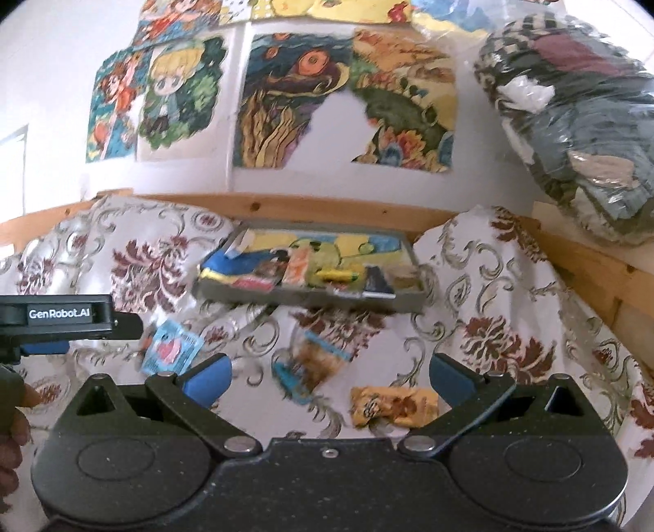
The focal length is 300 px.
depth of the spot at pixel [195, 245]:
52.4 centimeters
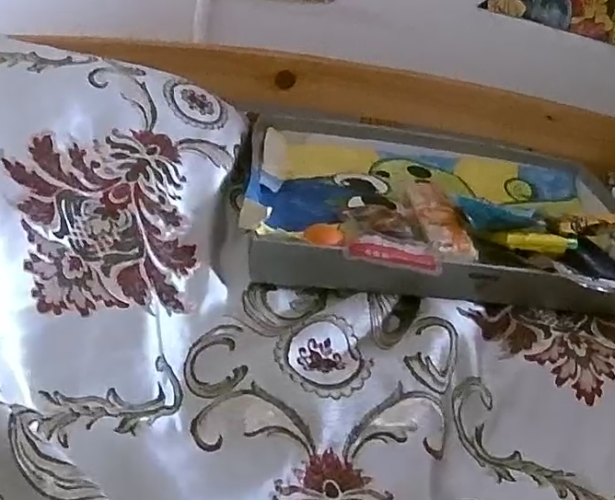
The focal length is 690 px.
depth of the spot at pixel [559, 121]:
69.6 centimeters
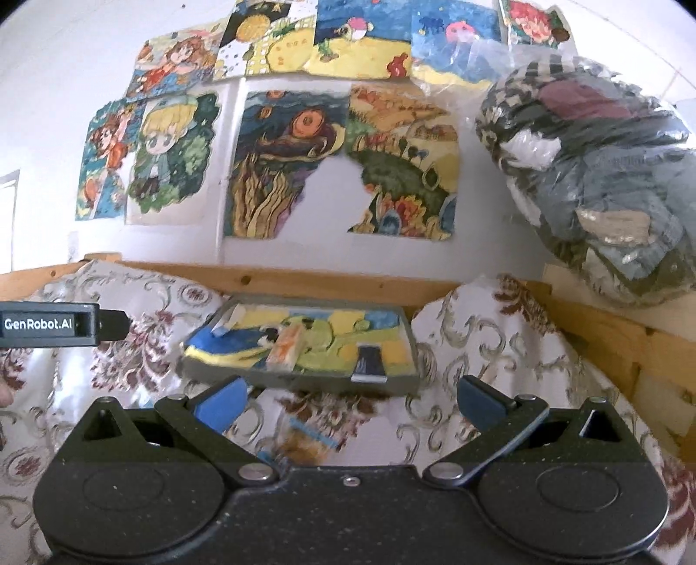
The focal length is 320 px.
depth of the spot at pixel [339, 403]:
41.7 centimeters
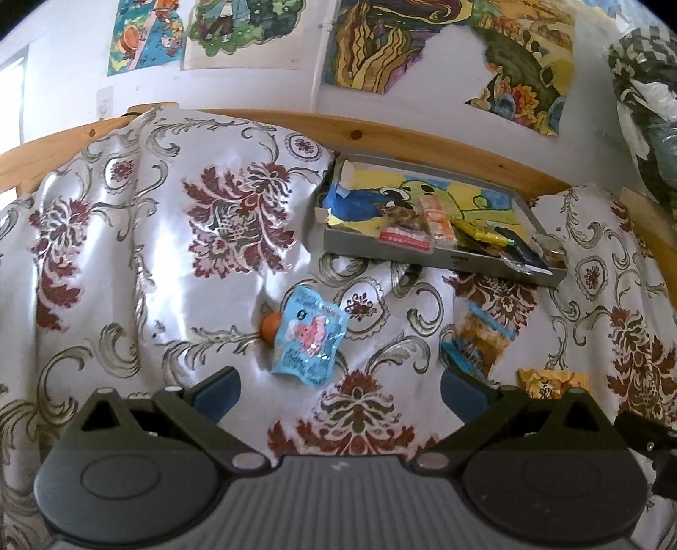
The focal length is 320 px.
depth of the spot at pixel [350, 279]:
36.5 centimeters
